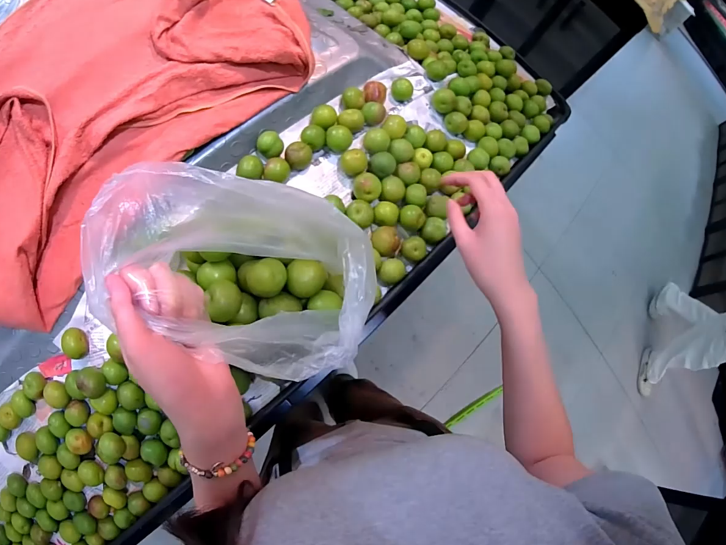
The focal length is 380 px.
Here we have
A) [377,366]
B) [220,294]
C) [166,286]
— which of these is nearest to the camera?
[166,286]

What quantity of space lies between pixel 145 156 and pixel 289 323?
287mm

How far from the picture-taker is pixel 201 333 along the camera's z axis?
0.227m

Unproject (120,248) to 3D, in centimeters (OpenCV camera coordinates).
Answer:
(-15.0, -1.6, 19.8)

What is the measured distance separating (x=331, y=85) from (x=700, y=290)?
2521 mm

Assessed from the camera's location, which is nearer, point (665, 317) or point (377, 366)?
point (377, 366)

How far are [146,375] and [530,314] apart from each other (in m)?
0.320

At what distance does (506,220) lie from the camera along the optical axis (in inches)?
13.00

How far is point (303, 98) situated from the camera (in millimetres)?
490

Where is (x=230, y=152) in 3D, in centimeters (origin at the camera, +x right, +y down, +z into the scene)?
(-17.1, -15.7, 45.0)

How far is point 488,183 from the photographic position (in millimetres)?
344

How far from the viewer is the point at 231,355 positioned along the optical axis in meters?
0.235

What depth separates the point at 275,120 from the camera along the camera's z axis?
1.560 feet

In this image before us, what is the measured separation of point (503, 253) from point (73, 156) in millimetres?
475

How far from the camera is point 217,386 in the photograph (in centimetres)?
21.6

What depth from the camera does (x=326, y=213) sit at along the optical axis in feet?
0.853

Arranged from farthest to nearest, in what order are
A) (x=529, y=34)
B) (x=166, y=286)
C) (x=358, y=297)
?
1. (x=529, y=34)
2. (x=358, y=297)
3. (x=166, y=286)

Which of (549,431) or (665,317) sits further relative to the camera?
(665,317)

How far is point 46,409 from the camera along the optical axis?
344 millimetres

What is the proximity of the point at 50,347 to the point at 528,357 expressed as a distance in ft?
1.872

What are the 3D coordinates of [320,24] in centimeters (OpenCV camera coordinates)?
(-6.4, -39.7, 50.5)

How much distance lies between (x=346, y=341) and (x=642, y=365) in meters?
2.286
